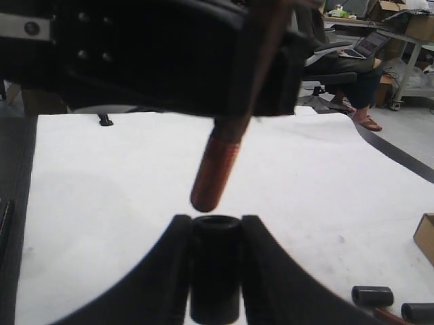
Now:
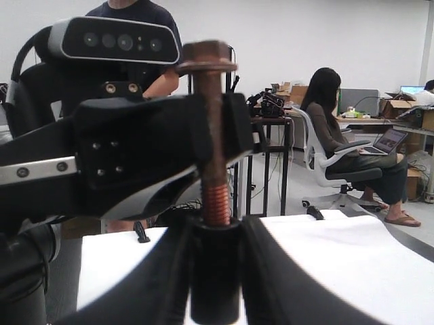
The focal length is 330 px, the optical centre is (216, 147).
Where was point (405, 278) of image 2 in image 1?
[364, 173]
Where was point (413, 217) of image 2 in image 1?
[377, 122]
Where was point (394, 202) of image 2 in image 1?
[361, 107]
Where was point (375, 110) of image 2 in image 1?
[362, 10]
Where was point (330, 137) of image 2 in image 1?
[313, 36]
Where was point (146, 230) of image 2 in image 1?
[110, 114]
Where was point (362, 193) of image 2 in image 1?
[333, 96]
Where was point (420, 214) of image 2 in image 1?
[383, 120]
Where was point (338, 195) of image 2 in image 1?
[309, 97]
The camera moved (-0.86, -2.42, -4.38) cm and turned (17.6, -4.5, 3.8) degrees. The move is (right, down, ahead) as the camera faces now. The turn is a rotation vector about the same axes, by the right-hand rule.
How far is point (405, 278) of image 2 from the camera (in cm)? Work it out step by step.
Same point in image 1: (364, 173)
Lens distortion: small
With the camera's turn undone = (364, 173) rotated by (-17.6, 4.5, -3.8) degrees = (414, 272)
Shift in x = 414 - 405 = 9 px, too small to triangulate
Depth by eye ≈ 55.0 cm
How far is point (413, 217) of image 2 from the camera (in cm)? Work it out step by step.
Same point in image 1: (377, 122)
Lens distortion: small
With the camera's turn undone = (377, 122) rotated by (-17.6, 4.5, -3.8) degrees = (415, 214)
Shift in y = 214 - 217 = -3 px, too small to triangulate
Depth by eye ≈ 280.3 cm
